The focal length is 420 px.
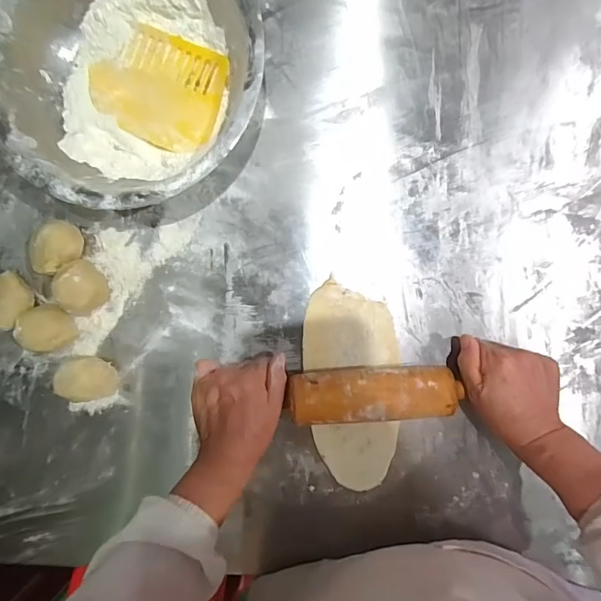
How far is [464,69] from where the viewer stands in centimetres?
46.2

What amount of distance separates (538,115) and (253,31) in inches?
12.70

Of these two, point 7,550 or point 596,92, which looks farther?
point 7,550

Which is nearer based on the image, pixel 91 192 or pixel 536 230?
pixel 91 192

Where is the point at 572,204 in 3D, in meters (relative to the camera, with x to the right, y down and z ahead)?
(0.302, -0.107, 0.464)

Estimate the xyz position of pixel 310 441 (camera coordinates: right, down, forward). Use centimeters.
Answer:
(1.2, 16.1, 47.9)

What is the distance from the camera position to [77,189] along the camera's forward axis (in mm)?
405

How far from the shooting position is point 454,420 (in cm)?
47.8

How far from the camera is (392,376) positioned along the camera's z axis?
1.410 ft

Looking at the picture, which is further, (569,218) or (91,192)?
(569,218)

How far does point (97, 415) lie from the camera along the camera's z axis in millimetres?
493

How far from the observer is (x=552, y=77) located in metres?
0.47

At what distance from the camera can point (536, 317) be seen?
0.47 m

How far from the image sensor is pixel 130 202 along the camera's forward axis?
0.40 m

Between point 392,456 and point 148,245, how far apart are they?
369 mm

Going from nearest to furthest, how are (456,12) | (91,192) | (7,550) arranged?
(91,192), (456,12), (7,550)

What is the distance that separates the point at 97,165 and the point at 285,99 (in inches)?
8.68

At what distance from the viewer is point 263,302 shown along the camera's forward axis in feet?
1.57

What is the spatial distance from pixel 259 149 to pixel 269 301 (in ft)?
0.56

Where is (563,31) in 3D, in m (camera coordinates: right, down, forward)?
(0.291, -0.297, 0.462)

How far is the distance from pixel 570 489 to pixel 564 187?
312mm

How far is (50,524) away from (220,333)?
315 millimetres

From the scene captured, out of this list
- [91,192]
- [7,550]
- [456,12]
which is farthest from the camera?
[7,550]
